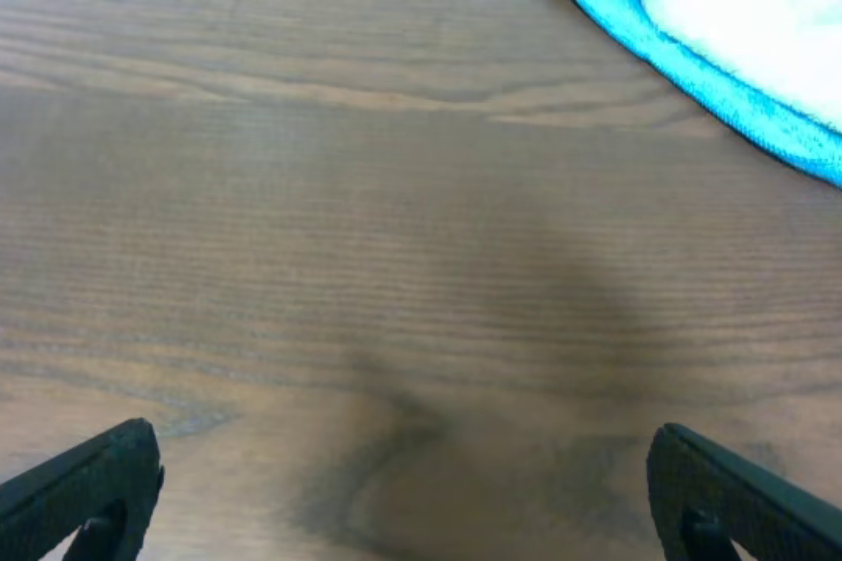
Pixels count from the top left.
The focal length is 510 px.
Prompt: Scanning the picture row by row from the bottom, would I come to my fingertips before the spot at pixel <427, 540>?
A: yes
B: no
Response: B

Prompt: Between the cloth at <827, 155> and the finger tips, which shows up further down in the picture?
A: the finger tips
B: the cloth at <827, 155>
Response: A

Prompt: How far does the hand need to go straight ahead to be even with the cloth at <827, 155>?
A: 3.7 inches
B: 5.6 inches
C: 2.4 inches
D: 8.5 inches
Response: D

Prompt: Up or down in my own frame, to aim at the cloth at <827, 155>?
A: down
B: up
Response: B

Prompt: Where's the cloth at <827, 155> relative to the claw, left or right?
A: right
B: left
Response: A

